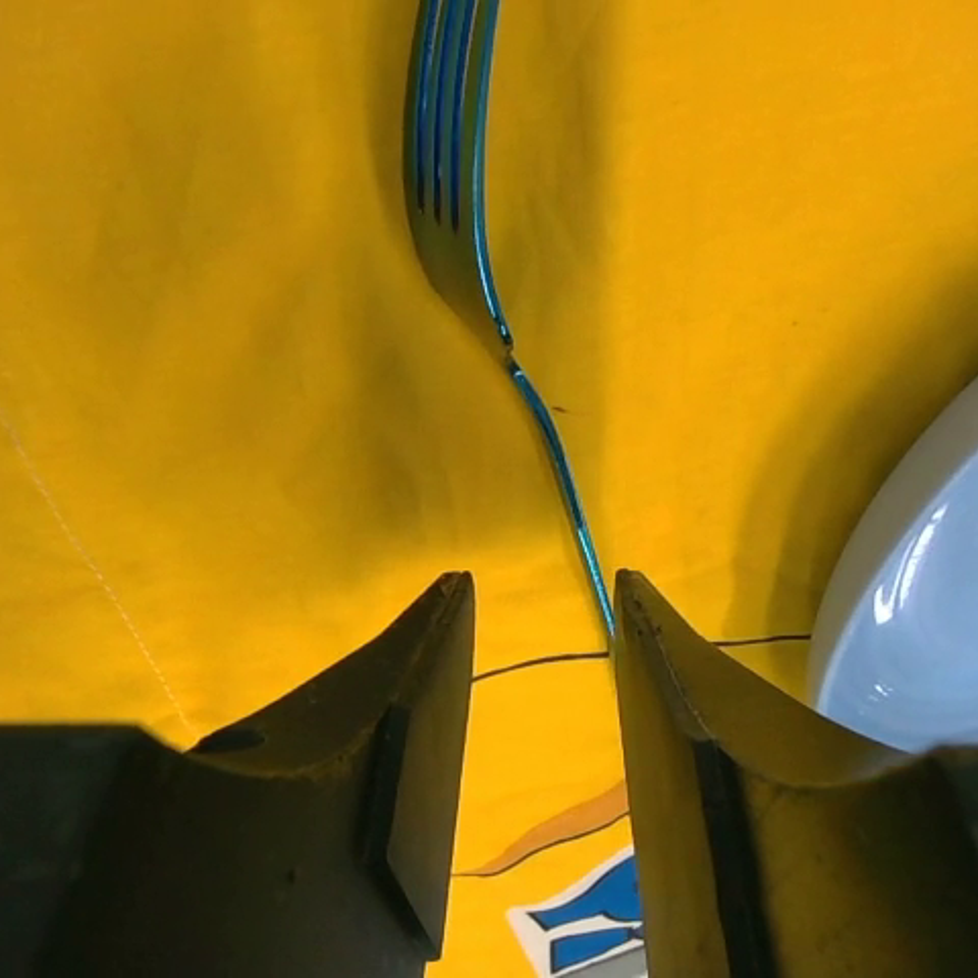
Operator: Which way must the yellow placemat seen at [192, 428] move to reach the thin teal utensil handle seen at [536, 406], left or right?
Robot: right
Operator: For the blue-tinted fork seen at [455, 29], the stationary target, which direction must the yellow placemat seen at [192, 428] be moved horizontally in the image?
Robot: right
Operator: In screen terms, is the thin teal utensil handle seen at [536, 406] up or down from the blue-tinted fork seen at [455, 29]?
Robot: down
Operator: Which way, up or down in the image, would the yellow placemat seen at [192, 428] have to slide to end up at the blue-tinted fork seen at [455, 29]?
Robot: up
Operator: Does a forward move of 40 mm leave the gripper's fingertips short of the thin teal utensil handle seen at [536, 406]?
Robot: No
